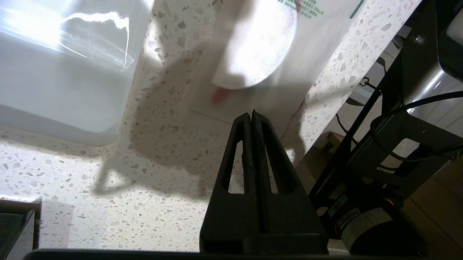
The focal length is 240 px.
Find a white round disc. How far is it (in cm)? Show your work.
Location: (258, 46)
Edges: (230, 35), (285, 57)
Size in the image = sqrt((285 - 230)^2 + (57 - 35)^2) = 59 px
True size ≈ 3.2 cm
Depth = focal length * true size / size in the image = 240 * 3.2 / 59 = 13.0 cm
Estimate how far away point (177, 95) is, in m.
0.137
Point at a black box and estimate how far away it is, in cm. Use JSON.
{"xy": [14, 230], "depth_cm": 14.4}
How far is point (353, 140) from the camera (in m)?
0.313
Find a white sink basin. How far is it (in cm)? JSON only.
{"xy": [54, 90], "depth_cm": 15.4}
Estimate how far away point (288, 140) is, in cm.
16.9
